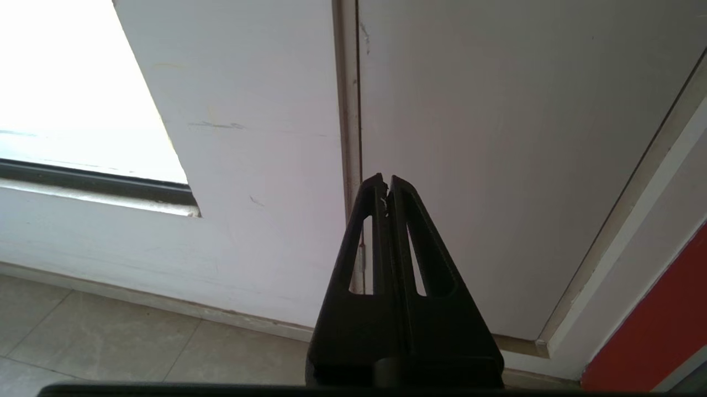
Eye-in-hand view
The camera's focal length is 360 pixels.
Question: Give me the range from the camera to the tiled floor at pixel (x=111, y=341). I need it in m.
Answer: 1.253 m

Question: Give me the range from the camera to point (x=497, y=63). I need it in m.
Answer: 0.560 m

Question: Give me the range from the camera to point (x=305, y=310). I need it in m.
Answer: 1.127 m

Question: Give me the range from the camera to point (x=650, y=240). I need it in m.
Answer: 0.661 m

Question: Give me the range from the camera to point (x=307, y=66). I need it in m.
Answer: 0.604 m

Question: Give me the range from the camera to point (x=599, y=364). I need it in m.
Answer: 0.883 m

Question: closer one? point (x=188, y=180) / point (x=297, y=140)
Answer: point (x=297, y=140)

